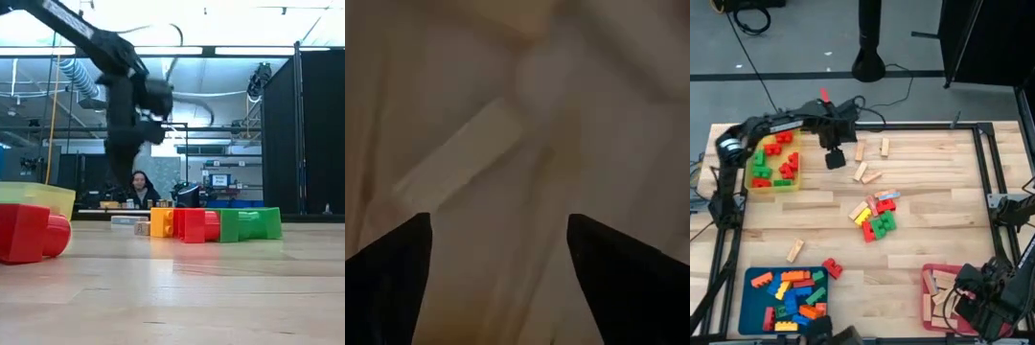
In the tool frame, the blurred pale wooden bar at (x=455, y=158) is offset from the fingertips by 2.0 centimeters to the left, 0.9 centimeters up and 5.6 centimeters forward.
